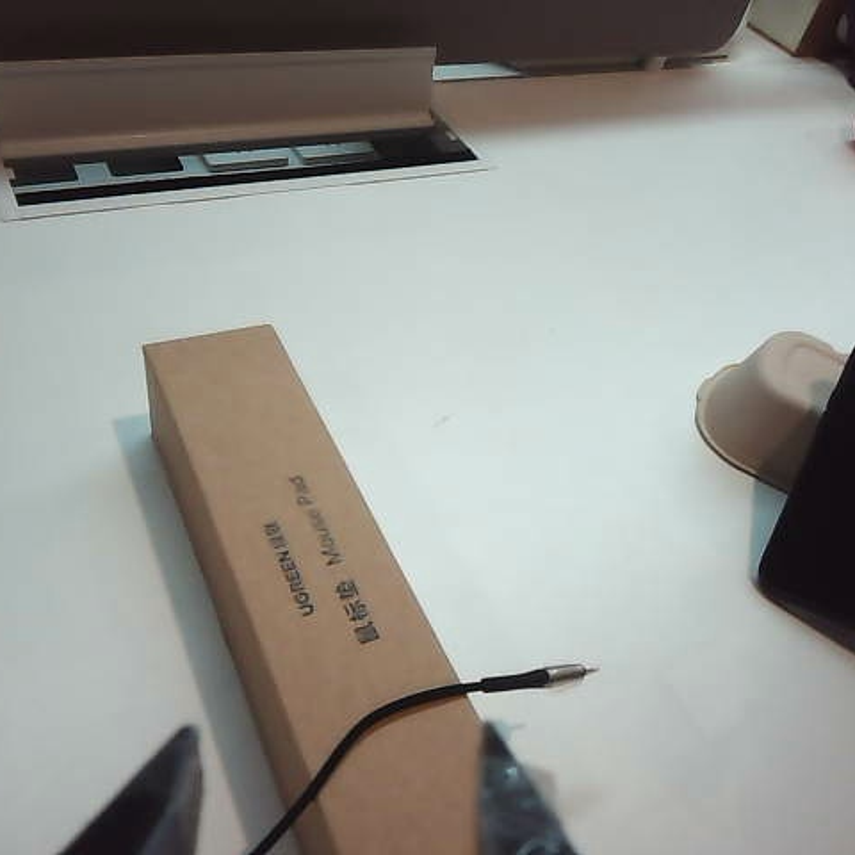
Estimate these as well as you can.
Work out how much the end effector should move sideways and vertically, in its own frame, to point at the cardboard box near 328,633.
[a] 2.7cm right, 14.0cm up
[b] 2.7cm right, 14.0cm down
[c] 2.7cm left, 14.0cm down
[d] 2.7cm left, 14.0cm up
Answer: [c] 2.7cm left, 14.0cm down
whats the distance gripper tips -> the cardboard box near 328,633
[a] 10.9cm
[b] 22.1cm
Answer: [b] 22.1cm
